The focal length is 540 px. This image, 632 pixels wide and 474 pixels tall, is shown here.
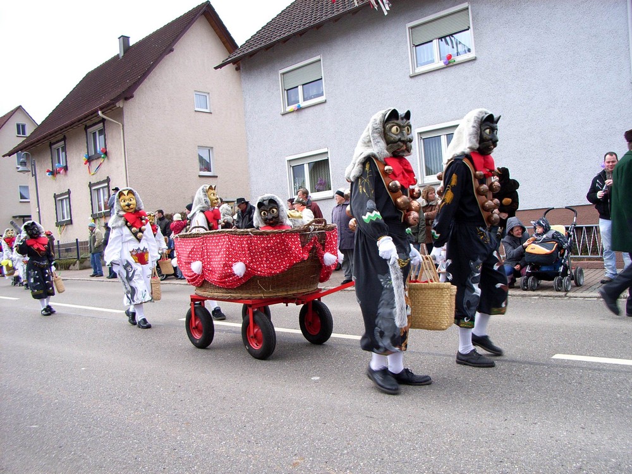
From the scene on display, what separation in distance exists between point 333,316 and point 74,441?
4.43 metres

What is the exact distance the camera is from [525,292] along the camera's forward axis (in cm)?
870

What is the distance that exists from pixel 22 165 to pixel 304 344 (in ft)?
98.0

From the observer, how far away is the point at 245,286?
558 centimetres

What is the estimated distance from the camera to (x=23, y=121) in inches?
1727

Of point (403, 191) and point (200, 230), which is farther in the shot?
point (200, 230)

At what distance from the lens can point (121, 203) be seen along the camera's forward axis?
7.91 m

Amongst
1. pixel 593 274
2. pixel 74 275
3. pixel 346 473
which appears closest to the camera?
pixel 346 473

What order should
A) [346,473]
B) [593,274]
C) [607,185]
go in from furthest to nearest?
[593,274], [607,185], [346,473]

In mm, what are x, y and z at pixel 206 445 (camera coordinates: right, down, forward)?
(-709, 1354, 3521)

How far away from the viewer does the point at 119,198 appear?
7914mm

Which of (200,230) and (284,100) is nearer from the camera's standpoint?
(200,230)

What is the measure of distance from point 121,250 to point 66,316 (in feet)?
8.88

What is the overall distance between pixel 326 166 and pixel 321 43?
11.7 ft

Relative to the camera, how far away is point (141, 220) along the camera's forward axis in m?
8.09

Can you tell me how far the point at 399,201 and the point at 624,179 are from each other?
299 centimetres

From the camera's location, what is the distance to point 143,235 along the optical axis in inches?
320

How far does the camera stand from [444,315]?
159 inches

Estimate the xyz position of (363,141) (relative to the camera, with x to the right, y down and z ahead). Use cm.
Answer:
(38, -77, 436)

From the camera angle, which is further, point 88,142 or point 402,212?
point 88,142

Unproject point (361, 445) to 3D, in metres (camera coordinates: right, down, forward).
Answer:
(0.28, 1.28, 3.33)

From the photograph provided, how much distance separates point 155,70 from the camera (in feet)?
77.7

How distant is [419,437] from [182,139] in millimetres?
22950
